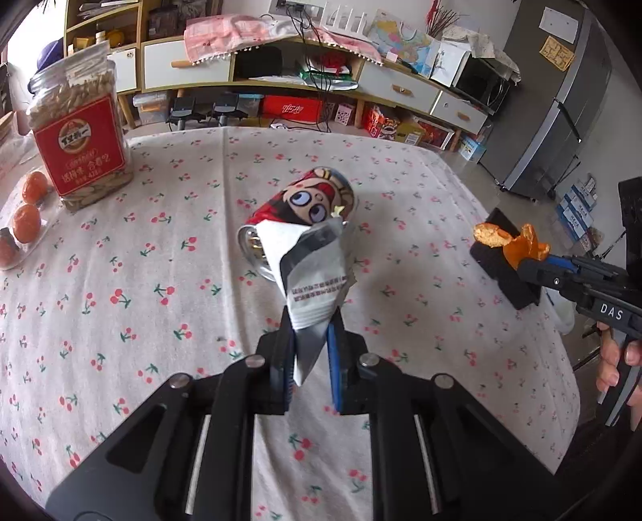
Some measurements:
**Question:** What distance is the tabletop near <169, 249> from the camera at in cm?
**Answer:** 16.4cm

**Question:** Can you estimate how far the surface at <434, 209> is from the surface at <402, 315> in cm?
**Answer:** 16.6cm

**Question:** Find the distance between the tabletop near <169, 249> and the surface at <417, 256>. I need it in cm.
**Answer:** 21.8cm

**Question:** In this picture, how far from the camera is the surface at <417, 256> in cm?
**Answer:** 22.3cm

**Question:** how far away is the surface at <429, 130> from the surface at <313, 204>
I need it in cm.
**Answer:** 147.3cm

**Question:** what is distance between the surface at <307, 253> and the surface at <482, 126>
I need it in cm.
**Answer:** 179.8cm

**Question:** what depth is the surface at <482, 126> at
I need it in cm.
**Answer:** 119.1cm

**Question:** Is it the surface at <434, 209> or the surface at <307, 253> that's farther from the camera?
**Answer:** the surface at <434, 209>

